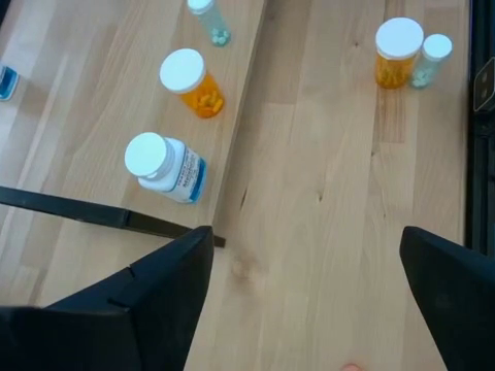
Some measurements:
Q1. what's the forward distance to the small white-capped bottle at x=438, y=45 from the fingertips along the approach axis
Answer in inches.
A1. 10.0 in

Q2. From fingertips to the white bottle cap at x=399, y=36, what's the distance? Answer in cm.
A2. 30.0 cm

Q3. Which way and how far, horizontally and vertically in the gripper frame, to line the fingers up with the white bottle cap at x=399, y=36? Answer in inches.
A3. right: 4.4 in / up: 3.4 in

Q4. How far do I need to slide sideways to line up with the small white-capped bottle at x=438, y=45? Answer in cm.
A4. right: 14.8 cm

